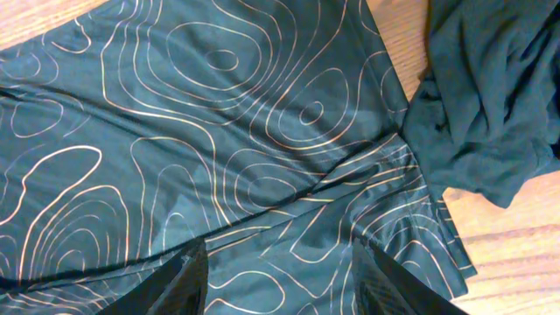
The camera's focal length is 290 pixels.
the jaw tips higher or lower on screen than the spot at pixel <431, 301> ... Higher.
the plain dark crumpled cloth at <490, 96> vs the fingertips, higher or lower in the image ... Higher.
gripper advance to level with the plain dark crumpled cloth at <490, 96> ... 120 millimeters.
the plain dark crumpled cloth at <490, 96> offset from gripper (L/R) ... Right: 144 millimeters.
